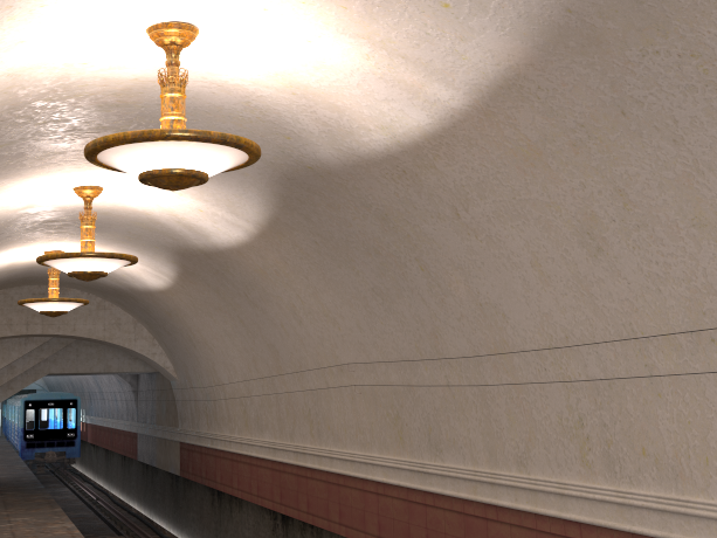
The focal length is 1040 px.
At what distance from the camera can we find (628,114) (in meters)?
5.21

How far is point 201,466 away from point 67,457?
2102cm

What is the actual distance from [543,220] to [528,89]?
1175 mm

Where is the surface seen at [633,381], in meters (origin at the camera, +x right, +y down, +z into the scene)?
(1.68, 0.69, 6.46)

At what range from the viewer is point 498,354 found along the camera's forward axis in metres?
7.93

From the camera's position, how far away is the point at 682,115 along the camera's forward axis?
4945mm

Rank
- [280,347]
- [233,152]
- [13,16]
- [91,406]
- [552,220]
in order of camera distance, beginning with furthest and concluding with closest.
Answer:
[91,406], [280,347], [552,220], [233,152], [13,16]

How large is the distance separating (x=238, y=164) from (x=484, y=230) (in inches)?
78.3

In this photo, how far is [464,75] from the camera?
5.78 metres

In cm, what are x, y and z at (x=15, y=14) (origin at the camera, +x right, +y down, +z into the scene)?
(-175, -130, 517)

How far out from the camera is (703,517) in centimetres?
597

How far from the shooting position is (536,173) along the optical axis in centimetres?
621

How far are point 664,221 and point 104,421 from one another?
29152 millimetres

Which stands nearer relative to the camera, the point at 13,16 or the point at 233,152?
the point at 13,16

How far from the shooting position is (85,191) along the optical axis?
33.9 ft

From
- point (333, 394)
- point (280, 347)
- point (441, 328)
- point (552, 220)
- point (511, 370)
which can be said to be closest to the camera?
point (552, 220)

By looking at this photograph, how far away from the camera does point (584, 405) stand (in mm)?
7015

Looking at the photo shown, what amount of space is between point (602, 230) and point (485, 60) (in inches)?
50.5

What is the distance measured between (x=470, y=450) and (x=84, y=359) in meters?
14.8

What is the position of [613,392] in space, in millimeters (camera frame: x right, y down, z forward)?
(1609, 777, 6675)

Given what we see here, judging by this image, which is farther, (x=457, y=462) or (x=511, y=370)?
(x=457, y=462)

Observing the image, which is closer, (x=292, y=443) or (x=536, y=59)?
(x=536, y=59)

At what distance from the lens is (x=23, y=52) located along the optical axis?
581cm
